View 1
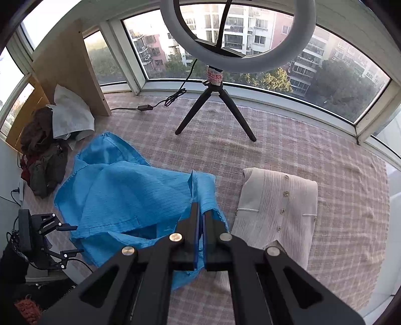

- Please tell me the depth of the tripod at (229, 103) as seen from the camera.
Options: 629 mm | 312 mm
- 312 mm
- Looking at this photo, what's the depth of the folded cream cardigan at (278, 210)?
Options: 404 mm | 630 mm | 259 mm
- 259 mm
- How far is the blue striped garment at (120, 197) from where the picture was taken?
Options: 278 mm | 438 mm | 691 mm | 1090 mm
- 278 mm
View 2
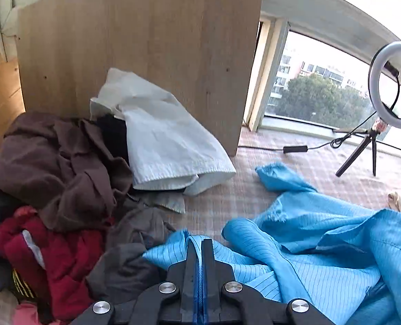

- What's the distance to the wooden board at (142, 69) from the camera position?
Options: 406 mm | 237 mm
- 406 mm
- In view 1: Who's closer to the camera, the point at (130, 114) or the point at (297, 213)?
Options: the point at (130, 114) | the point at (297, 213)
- the point at (297, 213)
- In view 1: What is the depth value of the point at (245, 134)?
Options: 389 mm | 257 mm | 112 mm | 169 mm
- 389 mm
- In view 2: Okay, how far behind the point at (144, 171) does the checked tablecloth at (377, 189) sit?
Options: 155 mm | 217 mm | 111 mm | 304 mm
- 155 mm
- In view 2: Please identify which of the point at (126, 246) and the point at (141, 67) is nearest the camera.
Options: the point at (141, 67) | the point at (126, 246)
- the point at (126, 246)
